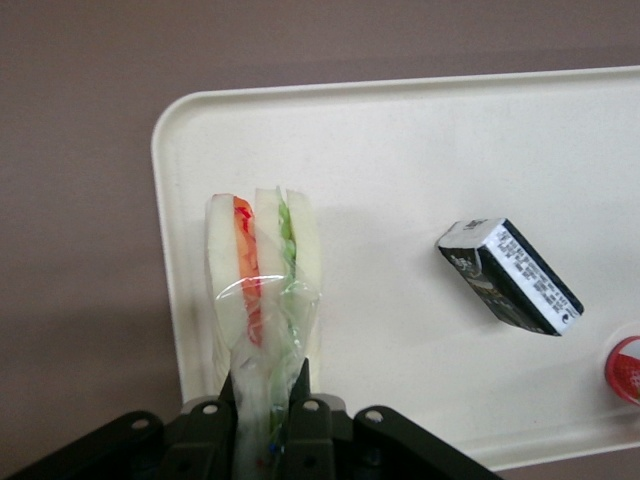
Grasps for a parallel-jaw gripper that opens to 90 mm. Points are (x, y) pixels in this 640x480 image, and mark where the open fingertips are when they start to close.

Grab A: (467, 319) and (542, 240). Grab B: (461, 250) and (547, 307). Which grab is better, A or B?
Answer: A

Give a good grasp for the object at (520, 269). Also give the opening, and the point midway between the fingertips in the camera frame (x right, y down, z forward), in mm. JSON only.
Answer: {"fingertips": [[451, 310], [543, 229]], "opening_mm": 78, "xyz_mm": [110, 16, 243]}

